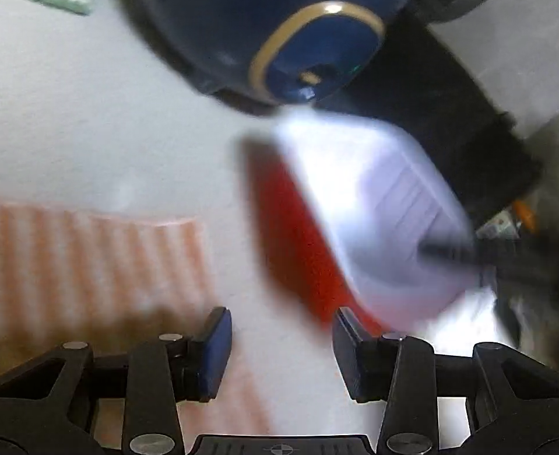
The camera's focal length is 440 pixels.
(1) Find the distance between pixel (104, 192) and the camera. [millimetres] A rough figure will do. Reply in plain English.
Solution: 217 millimeters, roughly.
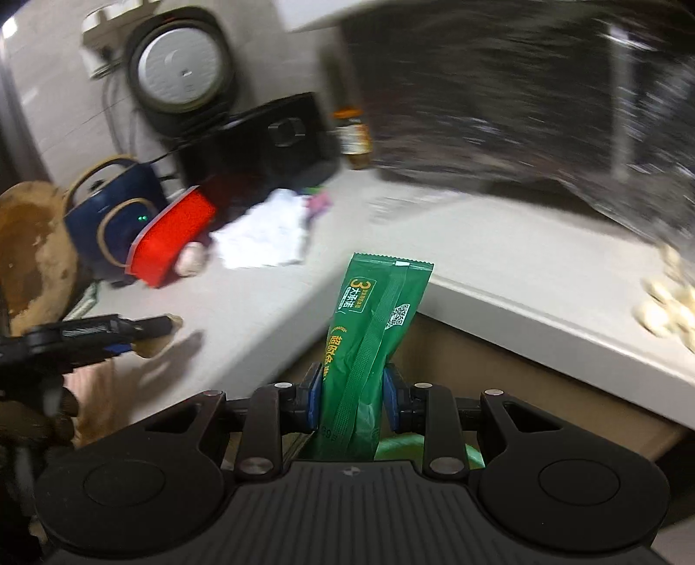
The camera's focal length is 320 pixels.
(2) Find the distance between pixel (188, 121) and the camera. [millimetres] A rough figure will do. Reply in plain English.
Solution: 564 millimeters, roughly.
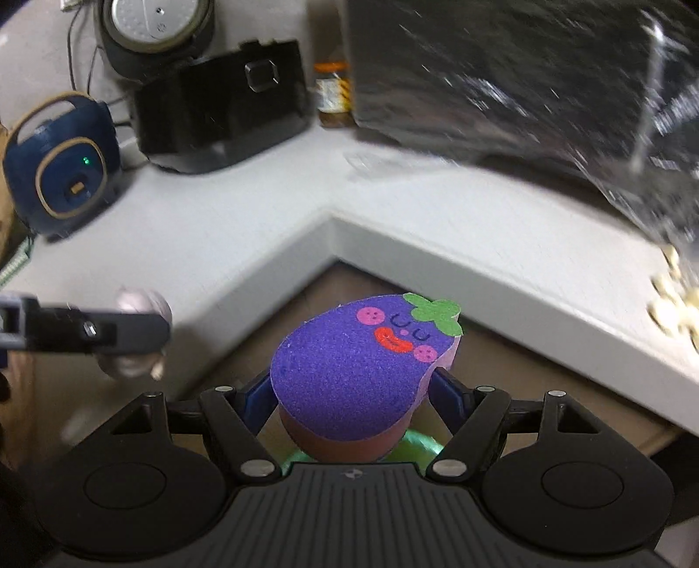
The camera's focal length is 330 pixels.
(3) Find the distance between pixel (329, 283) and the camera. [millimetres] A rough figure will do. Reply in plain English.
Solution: 343 millimeters, roughly.
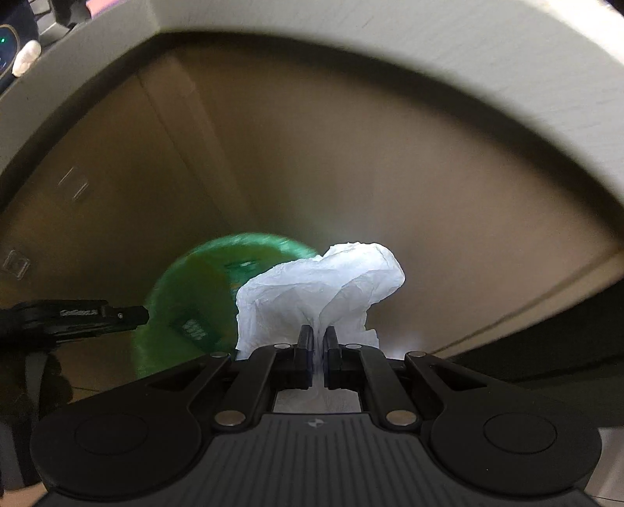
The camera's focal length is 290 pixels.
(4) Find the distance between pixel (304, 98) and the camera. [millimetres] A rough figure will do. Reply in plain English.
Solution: 185 millimeters, roughly.
